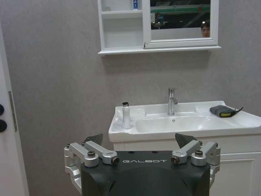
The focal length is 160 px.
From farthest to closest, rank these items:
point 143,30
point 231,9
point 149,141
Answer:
1. point 231,9
2. point 143,30
3. point 149,141

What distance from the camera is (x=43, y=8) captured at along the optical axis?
106.6 cm

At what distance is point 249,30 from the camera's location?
1121 millimetres

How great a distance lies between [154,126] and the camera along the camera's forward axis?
1063mm

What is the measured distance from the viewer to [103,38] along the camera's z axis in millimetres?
1012

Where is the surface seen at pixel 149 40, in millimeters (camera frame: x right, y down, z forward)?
(115, -375, 1004)

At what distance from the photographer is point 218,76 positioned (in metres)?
1.17

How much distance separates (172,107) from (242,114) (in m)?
0.41

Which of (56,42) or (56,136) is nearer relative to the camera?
(56,42)

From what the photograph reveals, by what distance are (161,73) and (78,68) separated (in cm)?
59.3

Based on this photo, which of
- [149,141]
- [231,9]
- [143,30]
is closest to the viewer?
[149,141]

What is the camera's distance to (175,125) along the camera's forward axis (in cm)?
107.3

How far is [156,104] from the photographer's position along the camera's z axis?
1175 millimetres

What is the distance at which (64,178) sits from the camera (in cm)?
126.4

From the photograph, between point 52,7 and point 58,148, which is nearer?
point 52,7

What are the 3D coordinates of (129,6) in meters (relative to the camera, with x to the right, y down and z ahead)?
(-0.013, -0.620, 1.059)

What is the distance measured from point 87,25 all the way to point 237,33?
3.467ft

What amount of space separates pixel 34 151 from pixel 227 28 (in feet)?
5.52

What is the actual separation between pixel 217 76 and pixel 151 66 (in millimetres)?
491

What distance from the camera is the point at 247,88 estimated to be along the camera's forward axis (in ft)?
3.90

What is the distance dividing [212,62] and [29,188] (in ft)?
5.53

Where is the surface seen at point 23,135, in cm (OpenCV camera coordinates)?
(-80.9, 26.3, 120.0)
